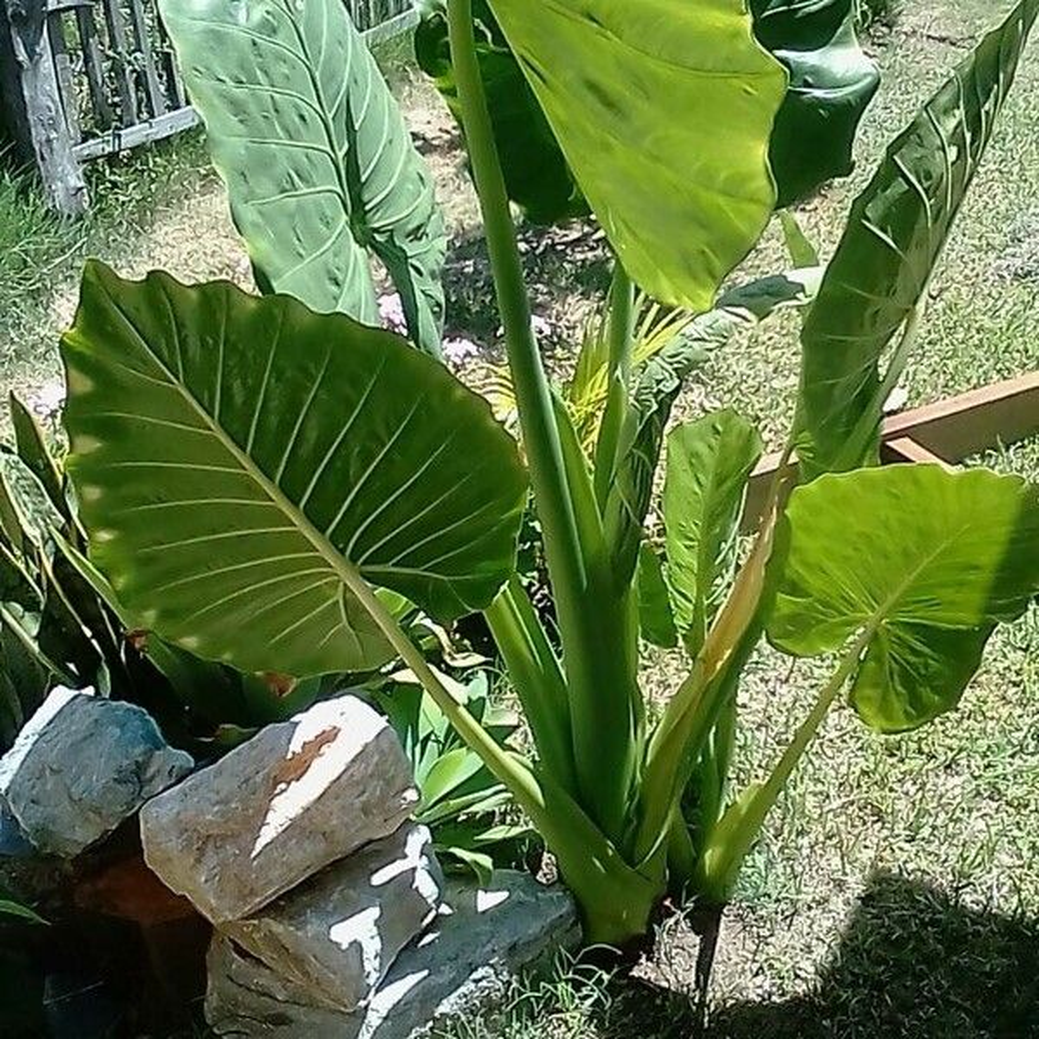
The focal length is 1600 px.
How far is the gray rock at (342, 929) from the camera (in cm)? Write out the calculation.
Endpoints: (227, 938), (427, 828)
Real span ≈ 27.1 cm
Span in pixels = √((427 − 227)² + (938 − 828)²) = 228 px
Distance = focal length × real span / span in pixels = 1600 × 27.1 / 228 = 190.2 cm
